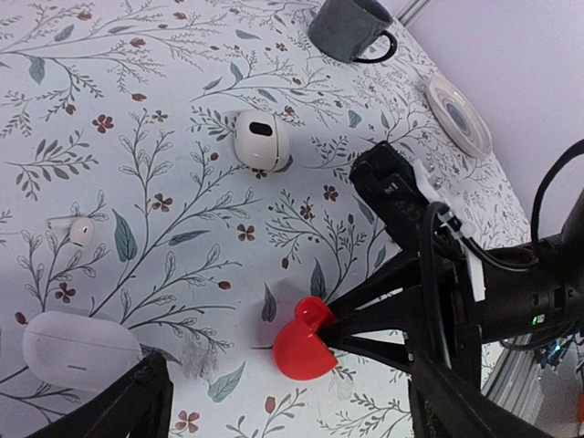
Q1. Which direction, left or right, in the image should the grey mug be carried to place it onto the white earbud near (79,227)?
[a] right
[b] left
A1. b

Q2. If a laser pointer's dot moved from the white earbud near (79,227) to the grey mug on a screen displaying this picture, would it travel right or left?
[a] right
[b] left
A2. a

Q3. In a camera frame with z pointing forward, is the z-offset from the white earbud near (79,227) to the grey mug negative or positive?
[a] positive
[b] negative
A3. a

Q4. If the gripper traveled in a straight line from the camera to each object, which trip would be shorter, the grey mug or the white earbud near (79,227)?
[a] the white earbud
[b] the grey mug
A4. a

